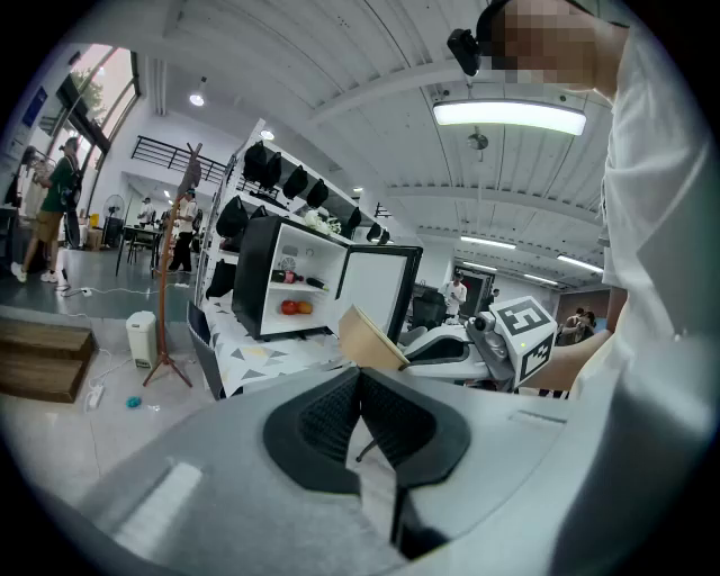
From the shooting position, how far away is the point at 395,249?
599mm

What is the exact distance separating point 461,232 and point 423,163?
2.502 m

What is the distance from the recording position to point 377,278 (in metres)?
0.654

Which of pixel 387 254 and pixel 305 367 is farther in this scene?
pixel 387 254

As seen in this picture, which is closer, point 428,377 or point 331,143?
point 428,377

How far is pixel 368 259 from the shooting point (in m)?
0.716

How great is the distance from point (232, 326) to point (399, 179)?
127.53 inches

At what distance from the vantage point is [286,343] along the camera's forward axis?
654mm

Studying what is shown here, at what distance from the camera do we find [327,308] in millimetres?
886

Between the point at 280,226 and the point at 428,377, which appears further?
the point at 280,226

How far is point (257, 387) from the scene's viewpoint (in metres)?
0.385

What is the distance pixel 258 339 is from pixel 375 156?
282.8 centimetres

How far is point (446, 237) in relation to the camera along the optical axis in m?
4.092

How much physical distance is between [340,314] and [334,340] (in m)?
0.140

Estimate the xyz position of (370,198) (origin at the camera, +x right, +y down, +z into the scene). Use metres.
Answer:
(0.198, -1.668, 3.017)

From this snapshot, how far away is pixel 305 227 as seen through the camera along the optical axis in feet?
2.068

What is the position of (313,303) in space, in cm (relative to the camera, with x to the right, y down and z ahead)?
(-26.9, 9.8, 94.9)
